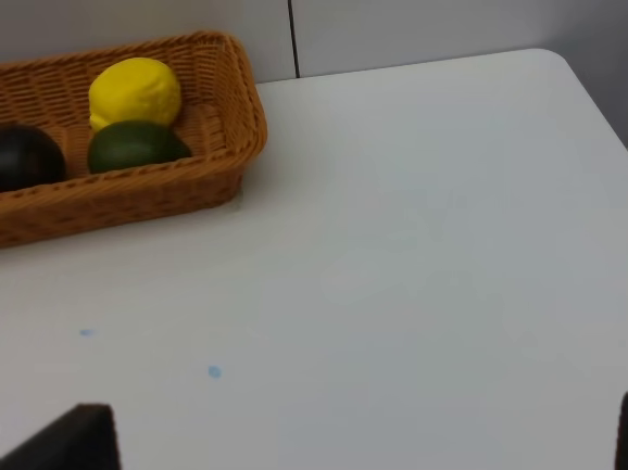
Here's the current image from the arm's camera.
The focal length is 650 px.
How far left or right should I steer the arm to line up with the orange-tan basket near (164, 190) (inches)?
Measured left/right from the fingertips, the orange-tan basket near (164, 190) sits 5.4 in to the left.
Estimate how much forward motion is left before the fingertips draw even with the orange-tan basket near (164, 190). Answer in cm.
Along the tool axis, the orange-tan basket near (164, 190) sits beyond the tool tip by 37.3 cm.
